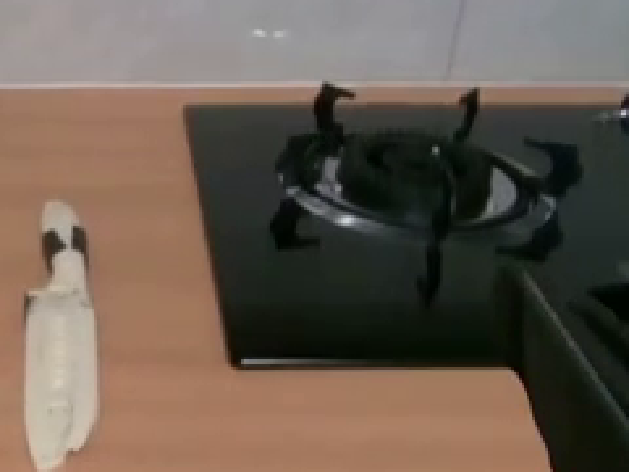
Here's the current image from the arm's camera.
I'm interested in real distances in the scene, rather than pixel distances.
point 457,22 to point 494,53 straight line ... 2.2 in.
distance camera to point 593,51 ... 38.8 in.
camera-to-point 315,45 distance ... 35.9 in.
point 457,22 z distance from camera ... 36.7 in.
point 593,51 / point 360,61 distance ... 9.5 in.
